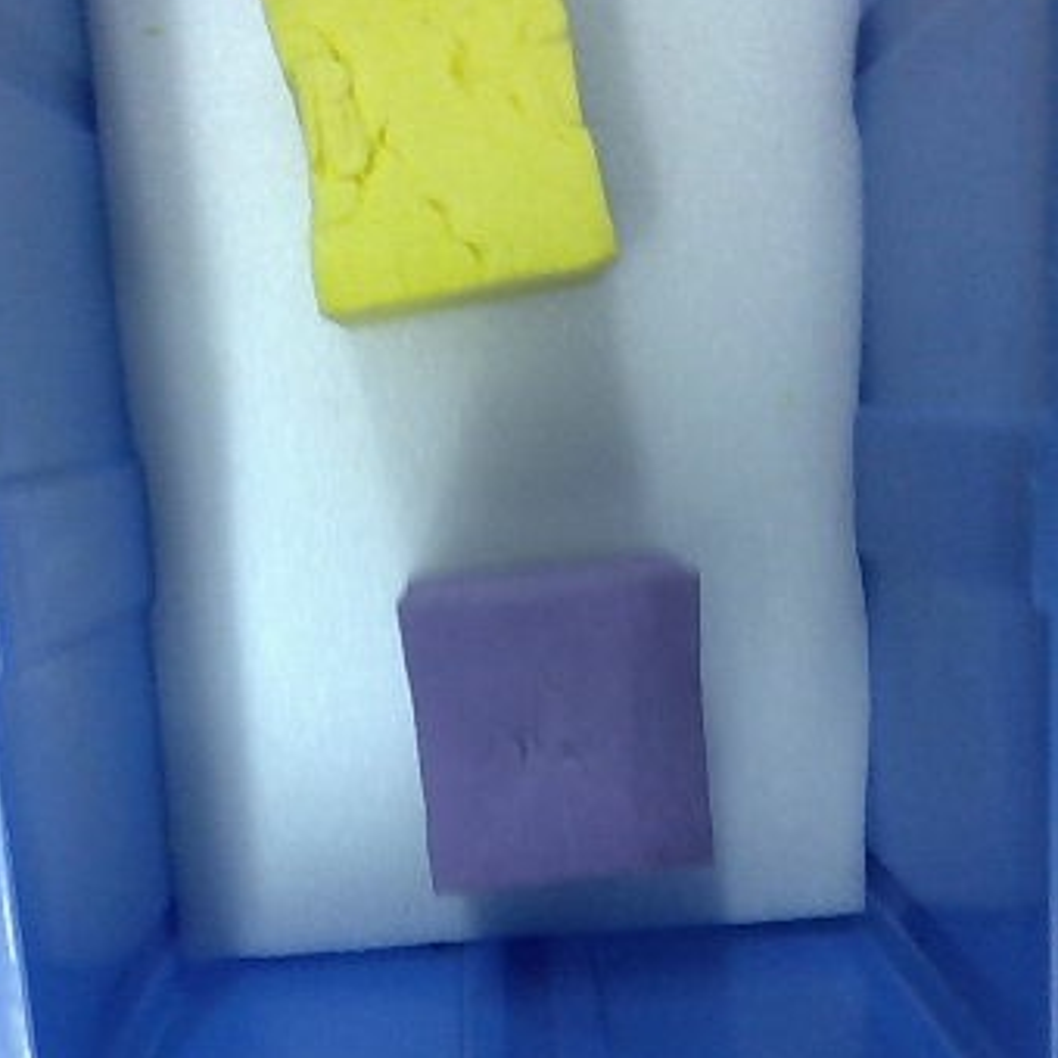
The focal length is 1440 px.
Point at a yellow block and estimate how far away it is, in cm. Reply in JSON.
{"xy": [437, 129], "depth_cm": 27.3}
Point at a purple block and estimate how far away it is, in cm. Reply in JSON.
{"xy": [561, 723], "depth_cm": 29.3}
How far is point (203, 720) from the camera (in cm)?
35.2
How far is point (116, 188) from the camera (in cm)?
33.0
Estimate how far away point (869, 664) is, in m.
0.35
